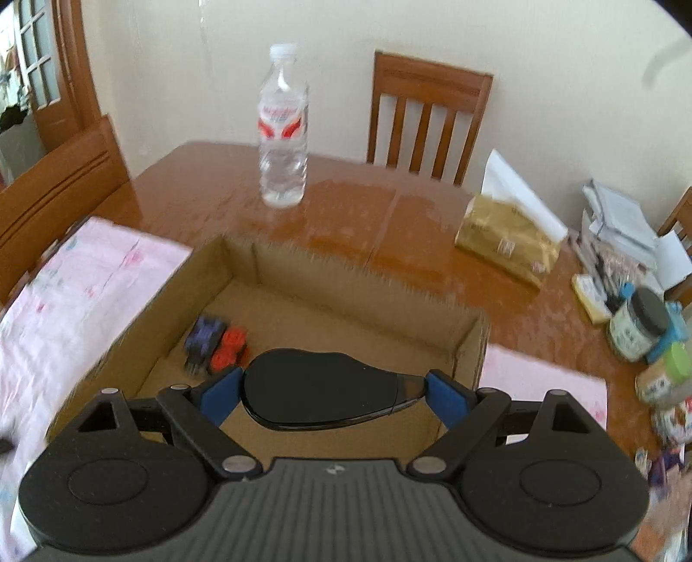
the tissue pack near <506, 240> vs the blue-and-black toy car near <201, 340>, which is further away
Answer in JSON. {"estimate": "tissue pack"}
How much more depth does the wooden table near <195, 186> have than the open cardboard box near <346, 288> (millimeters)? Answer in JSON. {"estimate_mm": 199}
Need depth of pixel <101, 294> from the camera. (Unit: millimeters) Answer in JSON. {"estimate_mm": 319}
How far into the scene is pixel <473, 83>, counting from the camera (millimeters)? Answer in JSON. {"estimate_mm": 775}
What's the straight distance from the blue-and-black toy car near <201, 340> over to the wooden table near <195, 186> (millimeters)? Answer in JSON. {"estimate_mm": 337}
